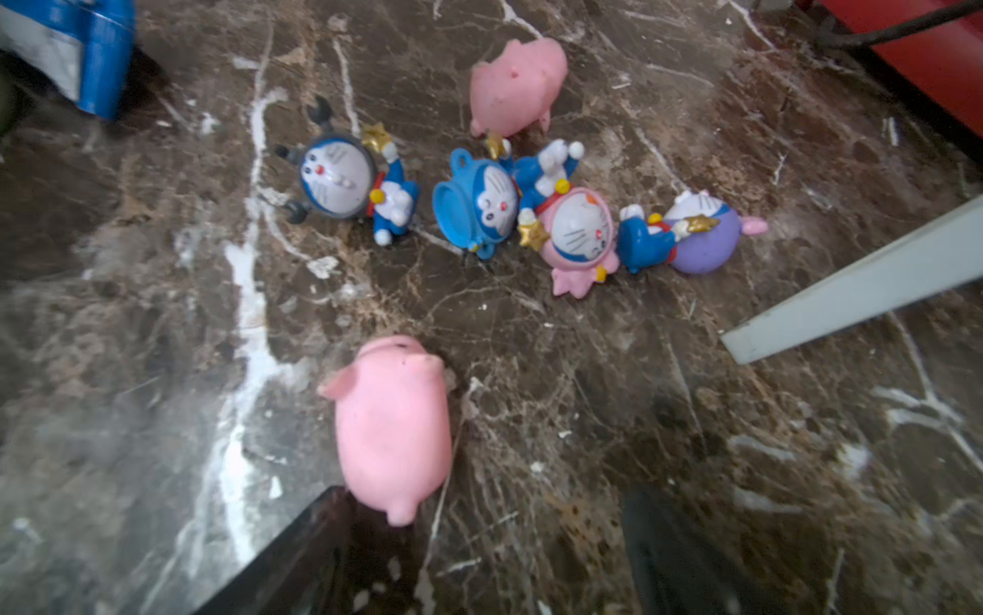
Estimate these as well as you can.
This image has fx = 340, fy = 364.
Prompt: Would the fingers be to the left of the tiny blue figurine at <343, 182> in this picture?
Response: No

Prompt: Please state whether the pink pig at <387, 393> is down or up from the tiny blue figurine at <343, 182> in the image frame.
Response: down

Prompt: From the camera's view, is the pink pig at <387, 393> to the left of my hand?
Response: Yes

